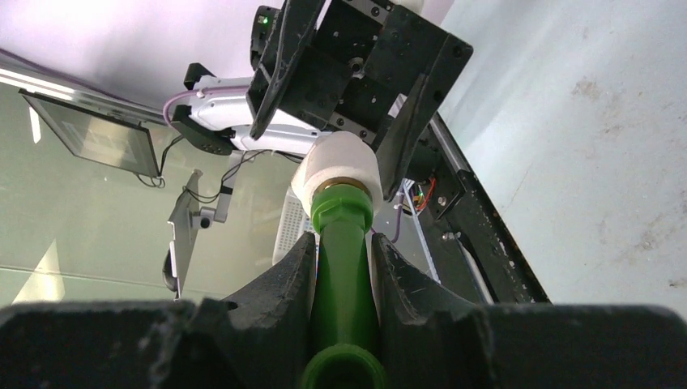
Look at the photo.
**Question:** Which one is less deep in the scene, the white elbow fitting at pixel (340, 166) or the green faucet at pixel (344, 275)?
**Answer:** The green faucet

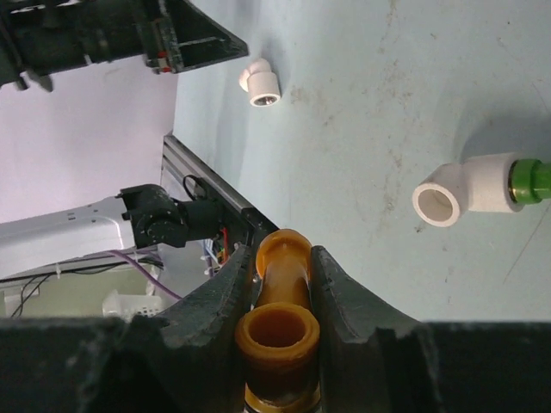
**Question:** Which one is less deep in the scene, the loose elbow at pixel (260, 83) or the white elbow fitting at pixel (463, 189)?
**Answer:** The white elbow fitting

